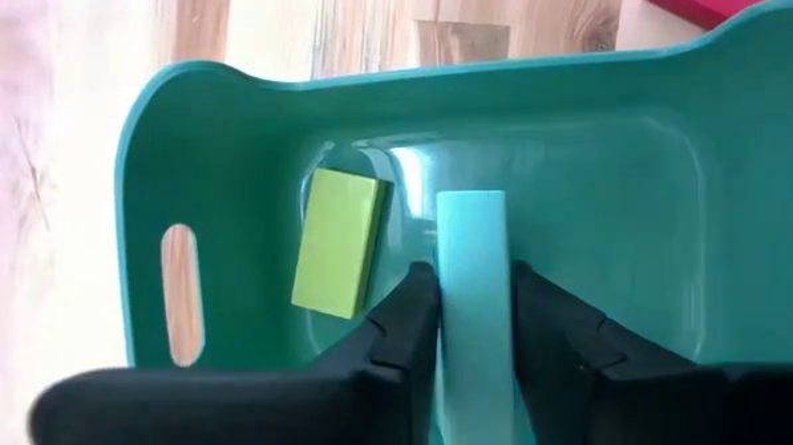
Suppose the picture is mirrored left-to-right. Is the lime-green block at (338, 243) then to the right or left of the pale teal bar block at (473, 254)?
Right

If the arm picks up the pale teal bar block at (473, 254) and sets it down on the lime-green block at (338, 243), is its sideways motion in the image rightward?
No

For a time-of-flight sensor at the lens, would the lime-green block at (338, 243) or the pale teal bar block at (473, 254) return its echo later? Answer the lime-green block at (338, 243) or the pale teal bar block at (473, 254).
The lime-green block

